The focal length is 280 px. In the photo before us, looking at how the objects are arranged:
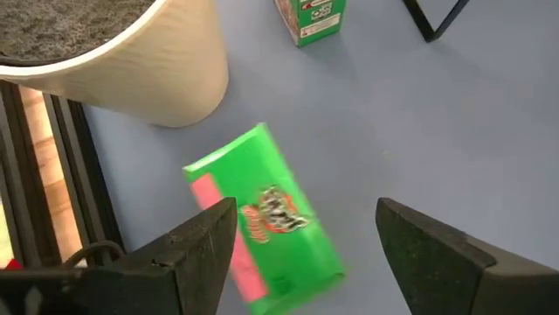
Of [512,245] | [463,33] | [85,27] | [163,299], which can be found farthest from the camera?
[463,33]

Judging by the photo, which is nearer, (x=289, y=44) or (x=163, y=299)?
(x=163, y=299)

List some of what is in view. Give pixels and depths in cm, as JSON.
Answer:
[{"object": "upright green box", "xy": [320, 17], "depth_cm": 23.4}]

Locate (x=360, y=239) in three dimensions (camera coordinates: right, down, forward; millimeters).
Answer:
(65, 65, 233)

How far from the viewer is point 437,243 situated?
0.071 metres

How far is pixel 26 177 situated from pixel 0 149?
0.035 m

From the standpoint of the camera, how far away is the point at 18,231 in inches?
9.05

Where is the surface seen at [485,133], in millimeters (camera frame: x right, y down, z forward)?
(176, -23, 243)

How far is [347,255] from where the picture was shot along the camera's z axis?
23.1 centimetres

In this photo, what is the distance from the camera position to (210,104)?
0.785ft

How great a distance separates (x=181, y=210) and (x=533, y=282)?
9.32 inches

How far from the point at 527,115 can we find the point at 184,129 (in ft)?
0.992

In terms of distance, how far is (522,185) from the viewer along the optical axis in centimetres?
23.4

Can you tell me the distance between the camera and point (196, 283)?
0.069m

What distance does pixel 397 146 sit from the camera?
0.245 meters

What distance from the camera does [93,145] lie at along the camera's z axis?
10.05 inches

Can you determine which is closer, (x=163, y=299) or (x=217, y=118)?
(x=163, y=299)

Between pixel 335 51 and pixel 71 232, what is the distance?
0.278m
